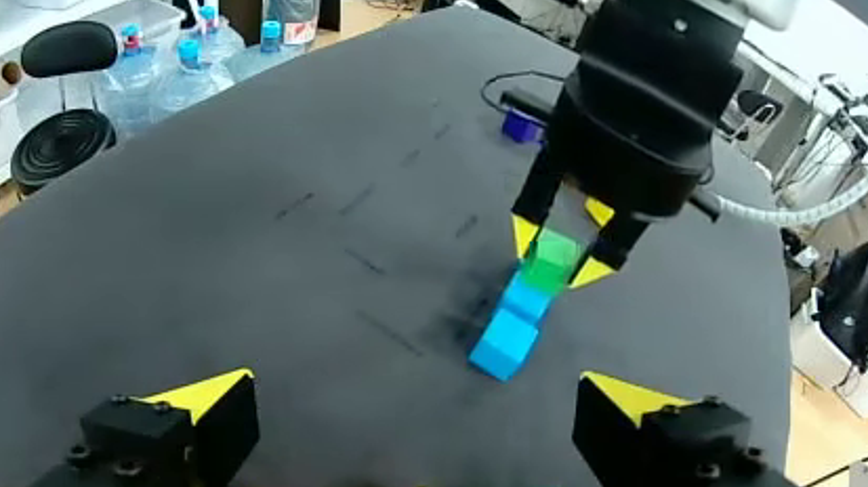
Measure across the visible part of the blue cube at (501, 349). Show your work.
True size ≈ 3.9 cm
Edge pixels: (488, 371), (520, 319)
Size in pixels = √((520 − 488)² + (371 − 319)²) = 61 px
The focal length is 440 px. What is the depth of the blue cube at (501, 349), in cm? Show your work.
Distance from the camera = focal length × true size ÷ size in pixels = 440 × 3.9 ÷ 61 = 28.1 cm
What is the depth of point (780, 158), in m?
2.144
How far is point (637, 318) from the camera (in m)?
0.337
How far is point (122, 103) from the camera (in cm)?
107.9
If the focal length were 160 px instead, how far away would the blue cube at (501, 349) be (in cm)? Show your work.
Distance from the camera = focal length × true size ÷ size in pixels = 160 × 3.9 ÷ 61 = 10.2 cm
